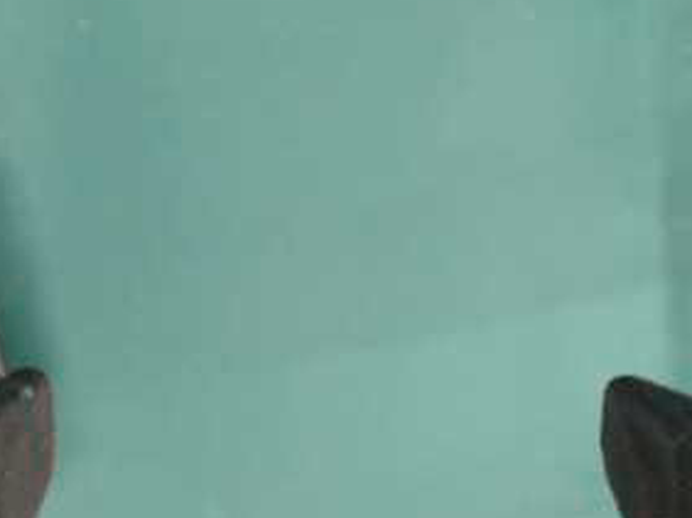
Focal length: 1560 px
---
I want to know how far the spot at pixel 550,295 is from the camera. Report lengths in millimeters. 426 millimetres
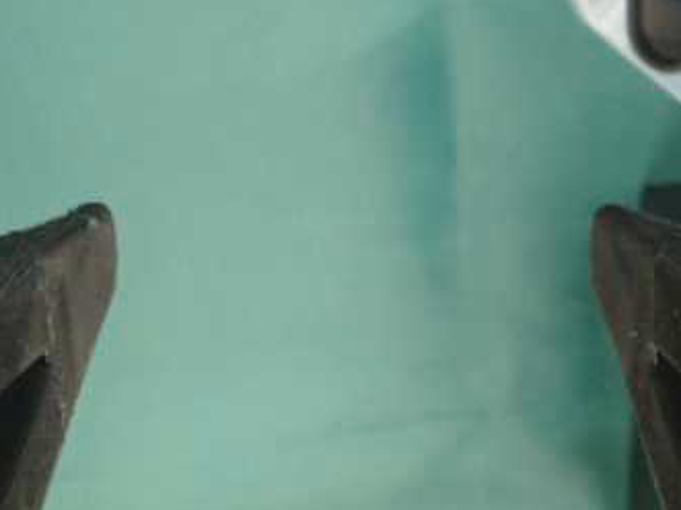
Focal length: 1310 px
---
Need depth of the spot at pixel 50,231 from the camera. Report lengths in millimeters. 149 millimetres
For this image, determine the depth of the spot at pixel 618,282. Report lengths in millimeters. 153 millimetres
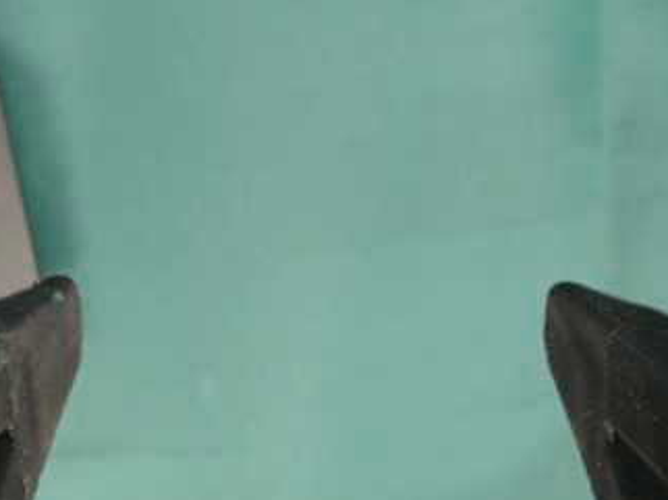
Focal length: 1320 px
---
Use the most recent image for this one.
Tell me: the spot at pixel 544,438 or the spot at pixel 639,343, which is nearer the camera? The spot at pixel 639,343
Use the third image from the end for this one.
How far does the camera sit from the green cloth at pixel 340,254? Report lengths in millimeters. 414 millimetres
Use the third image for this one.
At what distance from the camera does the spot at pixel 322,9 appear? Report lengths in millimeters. 381 millimetres
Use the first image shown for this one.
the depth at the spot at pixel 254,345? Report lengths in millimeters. 422 millimetres
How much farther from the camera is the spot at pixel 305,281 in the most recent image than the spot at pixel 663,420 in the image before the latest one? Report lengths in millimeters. 280 millimetres
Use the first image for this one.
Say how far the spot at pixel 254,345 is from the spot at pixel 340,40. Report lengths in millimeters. 86 millimetres
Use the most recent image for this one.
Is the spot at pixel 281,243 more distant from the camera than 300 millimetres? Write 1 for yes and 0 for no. 1
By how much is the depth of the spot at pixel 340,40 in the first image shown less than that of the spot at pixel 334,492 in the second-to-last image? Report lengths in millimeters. 63 millimetres
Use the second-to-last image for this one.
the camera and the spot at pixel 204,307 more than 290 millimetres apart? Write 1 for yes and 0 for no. 1
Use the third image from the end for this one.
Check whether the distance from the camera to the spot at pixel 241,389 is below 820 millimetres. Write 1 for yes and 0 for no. 1
